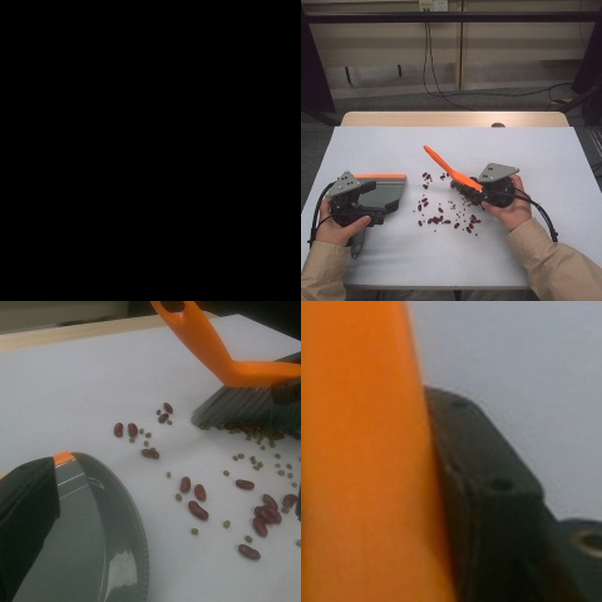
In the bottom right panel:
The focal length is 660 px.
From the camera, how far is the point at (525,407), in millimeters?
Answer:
That's 207 millimeters.
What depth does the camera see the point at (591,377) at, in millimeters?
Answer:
That's 226 millimeters.
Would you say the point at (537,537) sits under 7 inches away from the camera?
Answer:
Yes
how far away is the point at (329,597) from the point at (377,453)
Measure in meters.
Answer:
About 0.019 meters apart.
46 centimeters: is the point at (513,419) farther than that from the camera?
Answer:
No
